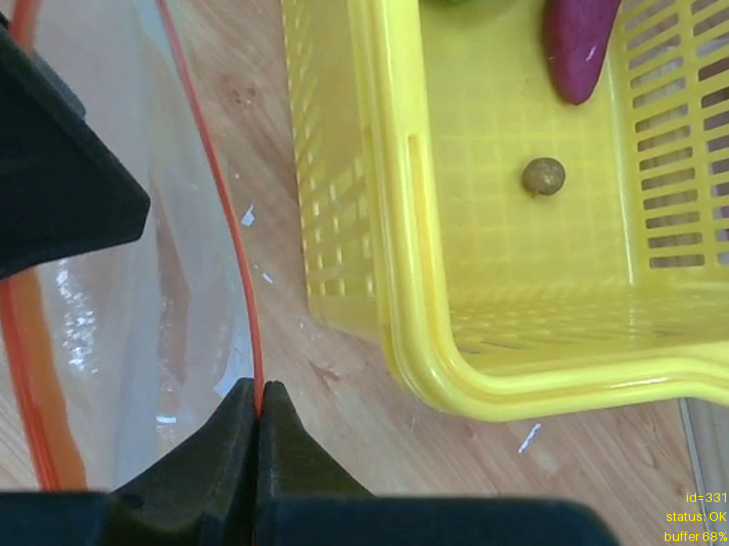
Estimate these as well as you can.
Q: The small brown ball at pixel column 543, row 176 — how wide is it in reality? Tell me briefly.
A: I'd say 0.028m.
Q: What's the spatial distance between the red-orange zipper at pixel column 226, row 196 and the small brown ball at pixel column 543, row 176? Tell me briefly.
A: 0.216m
